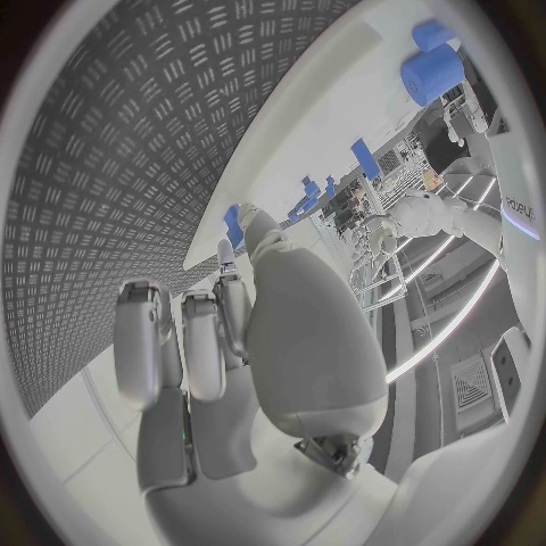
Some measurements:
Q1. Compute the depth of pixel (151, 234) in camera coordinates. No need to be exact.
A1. 84 mm

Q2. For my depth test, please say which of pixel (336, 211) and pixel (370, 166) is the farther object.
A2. Pixel (336, 211)

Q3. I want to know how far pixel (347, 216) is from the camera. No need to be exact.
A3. 1776 mm

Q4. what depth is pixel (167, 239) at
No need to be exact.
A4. 104 mm

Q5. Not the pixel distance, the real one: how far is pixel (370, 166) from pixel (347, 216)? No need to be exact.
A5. 1949 mm

